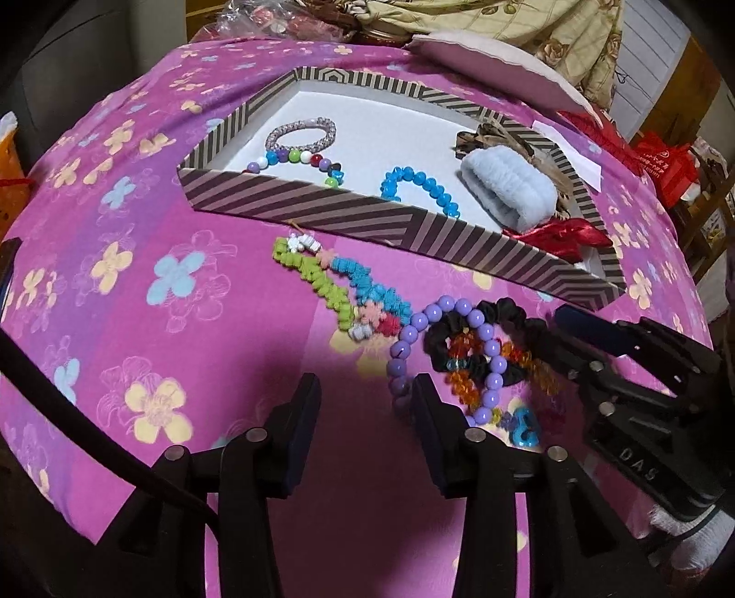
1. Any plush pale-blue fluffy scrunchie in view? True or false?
True
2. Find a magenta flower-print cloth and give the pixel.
x=138, y=299
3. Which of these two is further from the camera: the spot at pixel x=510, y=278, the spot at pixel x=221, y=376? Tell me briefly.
The spot at pixel x=510, y=278 is more distant.
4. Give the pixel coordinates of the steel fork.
The camera can't see the steel fork from here.
